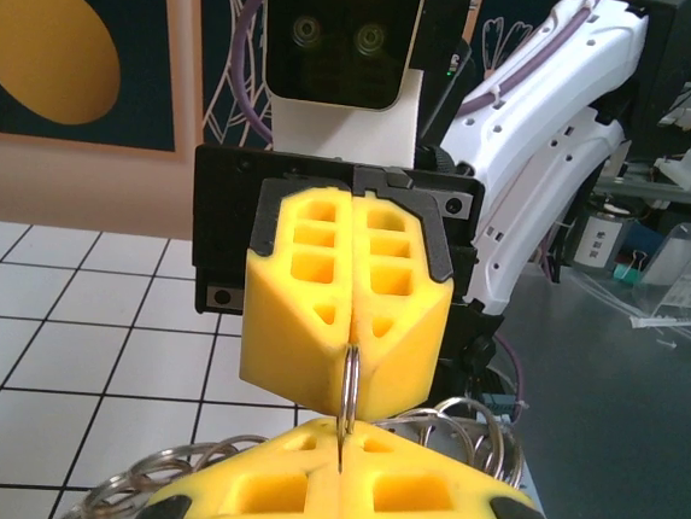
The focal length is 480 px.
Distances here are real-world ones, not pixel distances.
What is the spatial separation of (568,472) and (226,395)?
0.367 metres

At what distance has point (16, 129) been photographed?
0.678 metres

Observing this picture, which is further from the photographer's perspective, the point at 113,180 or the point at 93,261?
the point at 113,180

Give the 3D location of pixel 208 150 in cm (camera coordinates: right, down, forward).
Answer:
(-4.3, -3.4, 15.0)

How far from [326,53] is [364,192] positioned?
0.138 ft

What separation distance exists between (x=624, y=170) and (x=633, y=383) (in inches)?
28.57

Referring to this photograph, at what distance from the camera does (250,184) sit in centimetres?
15.6

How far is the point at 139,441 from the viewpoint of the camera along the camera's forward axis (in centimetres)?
44.3

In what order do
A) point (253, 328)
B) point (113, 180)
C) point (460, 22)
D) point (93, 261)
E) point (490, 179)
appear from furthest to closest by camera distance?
1. point (113, 180)
2. point (93, 261)
3. point (490, 179)
4. point (460, 22)
5. point (253, 328)

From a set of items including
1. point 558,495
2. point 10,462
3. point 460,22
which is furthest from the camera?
point 558,495

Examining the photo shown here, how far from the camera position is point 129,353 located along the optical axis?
526mm

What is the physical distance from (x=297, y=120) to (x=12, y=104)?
69.6 centimetres

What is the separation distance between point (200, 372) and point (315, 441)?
47.7cm

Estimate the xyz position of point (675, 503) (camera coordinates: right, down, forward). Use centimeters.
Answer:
(33.4, 24.7, 48.3)

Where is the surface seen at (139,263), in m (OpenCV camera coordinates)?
(-0.288, 0.006, 0.655)

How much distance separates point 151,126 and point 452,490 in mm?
725

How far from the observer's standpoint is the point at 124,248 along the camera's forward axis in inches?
26.78

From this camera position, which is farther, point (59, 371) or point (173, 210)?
point (173, 210)

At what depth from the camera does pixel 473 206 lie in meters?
0.176

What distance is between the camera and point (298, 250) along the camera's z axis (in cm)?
11.3

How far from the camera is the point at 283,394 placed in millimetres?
106

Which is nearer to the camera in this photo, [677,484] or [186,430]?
[186,430]

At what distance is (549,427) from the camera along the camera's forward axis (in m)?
0.536
